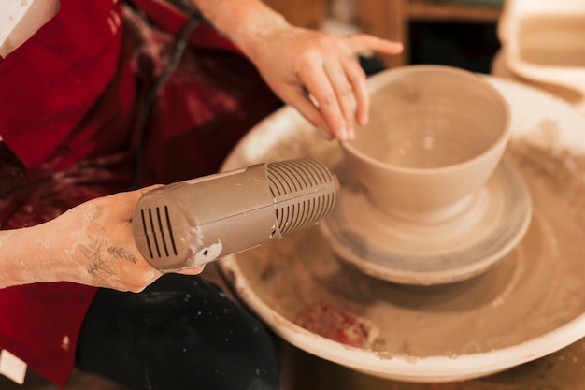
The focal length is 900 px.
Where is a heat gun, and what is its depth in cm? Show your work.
Position in the image: (230, 212)
Endpoints: (135, 238), (336, 182)
Size in pixels = sqrt((336 - 135)^2 + (238 - 182)^2) = 209 px
Physical size ≈ 20.0 cm
Depth = focal length * physical size / size in pixels = 900 * 20.0 / 209 = 86.1 cm
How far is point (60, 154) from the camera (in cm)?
106.0
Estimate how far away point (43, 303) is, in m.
0.989
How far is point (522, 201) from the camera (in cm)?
110.7
